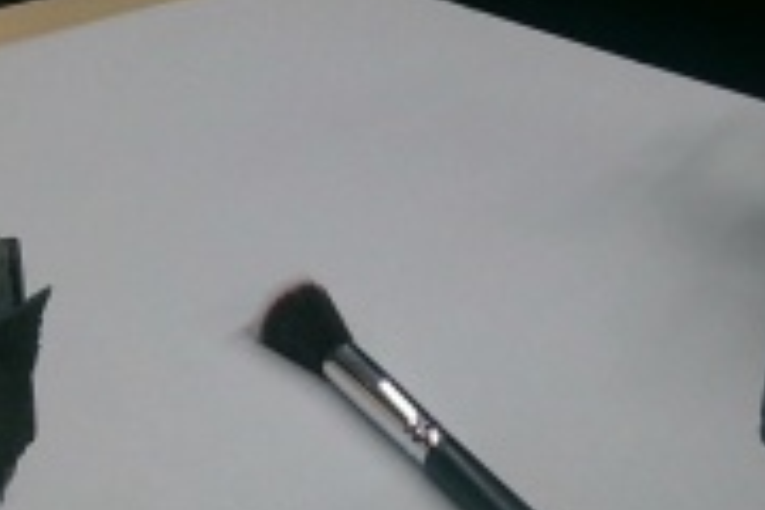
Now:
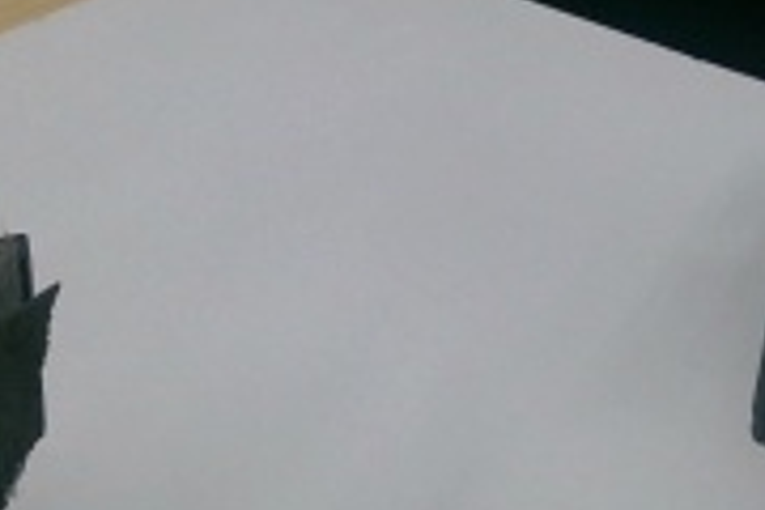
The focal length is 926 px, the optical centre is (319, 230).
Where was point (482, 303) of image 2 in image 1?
[458, 186]
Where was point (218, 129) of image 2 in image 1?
[270, 83]
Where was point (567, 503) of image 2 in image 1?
[508, 284]
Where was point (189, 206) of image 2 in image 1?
[250, 121]
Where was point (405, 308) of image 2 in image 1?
[403, 183]
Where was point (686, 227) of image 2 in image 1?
[613, 159]
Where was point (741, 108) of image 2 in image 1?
[667, 98]
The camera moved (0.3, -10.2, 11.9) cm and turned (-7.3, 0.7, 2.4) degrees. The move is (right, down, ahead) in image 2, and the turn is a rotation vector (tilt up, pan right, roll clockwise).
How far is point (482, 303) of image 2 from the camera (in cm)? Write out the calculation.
Same point in image 1: (458, 186)
Lens distortion: small
Corrected for the turn = (458, 186) rotated by (7.3, -0.7, -2.4) degrees = (444, 61)
Parallax in y = 61 - 303 = -242 px
Pixels from centre = 61 - 230 = -169 px
Depth = (focal length * move down - pixels from centre * move ahead) / parallax = (926 * (-10.2) - (-169) * 11.9) / (-242) = (-9445.2 - (-2011.1)) / (-242) = -7434.1 / (-242) = 30.7 cm
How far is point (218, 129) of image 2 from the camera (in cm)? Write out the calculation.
Same point in image 1: (270, 83)
Lens distortion: small
Corrected for the turn = (270, 83) rotated by (7.3, -0.7, -2.4) degrees = (248, -39)
Parallax in y = -39 - 129 = -168 px
Pixels from centre = -39 - 230 = -269 px
Depth = (focal length * move down - pixels from centre * move ahead) / parallax = (926 * (-10.2) - (-269) * 11.9) / (-168) = (-9445.2 - (-3201.1)) / (-168) = -6244.1 / (-168) = 37.2 cm
